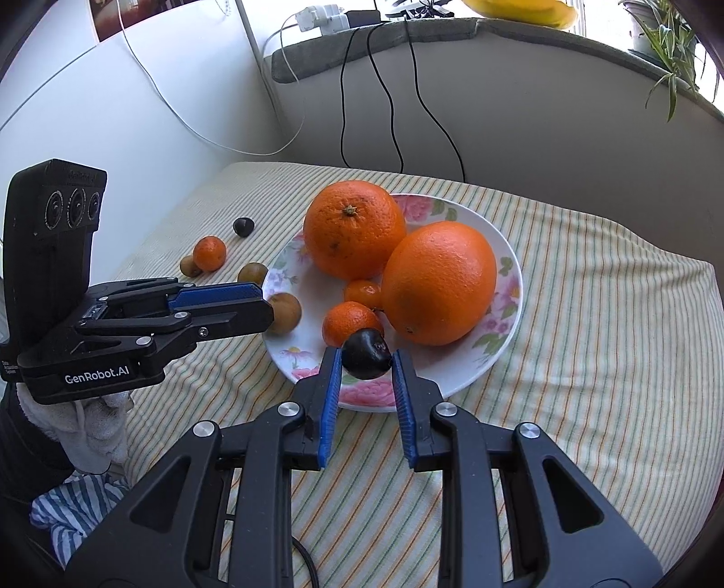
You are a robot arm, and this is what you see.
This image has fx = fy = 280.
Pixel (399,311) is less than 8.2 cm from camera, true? No.
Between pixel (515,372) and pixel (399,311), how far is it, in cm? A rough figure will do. Roughly 8 cm.
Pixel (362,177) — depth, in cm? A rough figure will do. That's 32 cm.
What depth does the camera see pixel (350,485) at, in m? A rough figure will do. About 0.12 m.
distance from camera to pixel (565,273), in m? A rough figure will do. 0.18 m, roughly.
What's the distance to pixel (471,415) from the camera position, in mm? Roughly 73 mm from the viewpoint.
